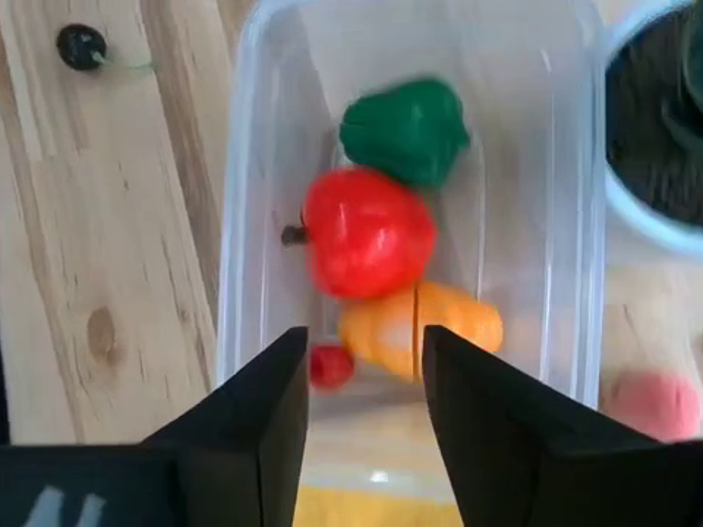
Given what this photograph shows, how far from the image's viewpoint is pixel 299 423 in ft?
0.287

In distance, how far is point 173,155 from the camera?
0.843 ft

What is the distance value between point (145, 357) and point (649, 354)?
253 millimetres

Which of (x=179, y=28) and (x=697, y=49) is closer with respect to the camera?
(x=697, y=49)

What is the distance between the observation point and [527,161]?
0.237 meters

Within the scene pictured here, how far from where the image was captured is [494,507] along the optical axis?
0.238 feet

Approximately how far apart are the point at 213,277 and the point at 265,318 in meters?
0.078

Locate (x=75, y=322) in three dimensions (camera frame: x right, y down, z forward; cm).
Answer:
(-15.5, 3.3, 25.8)

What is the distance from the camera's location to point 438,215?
239mm

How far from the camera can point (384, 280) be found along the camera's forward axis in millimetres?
202

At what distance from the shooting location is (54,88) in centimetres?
26.6

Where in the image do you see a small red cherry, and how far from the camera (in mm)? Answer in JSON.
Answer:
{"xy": [331, 363], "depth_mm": 218}

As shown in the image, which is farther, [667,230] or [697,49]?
[667,230]

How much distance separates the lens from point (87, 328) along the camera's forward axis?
0.257 meters

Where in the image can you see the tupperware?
(552, 192)

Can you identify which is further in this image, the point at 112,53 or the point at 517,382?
the point at 112,53

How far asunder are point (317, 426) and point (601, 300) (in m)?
0.143

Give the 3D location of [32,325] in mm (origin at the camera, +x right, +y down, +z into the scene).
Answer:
(-182, 35, 260)

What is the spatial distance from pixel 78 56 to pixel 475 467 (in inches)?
11.03
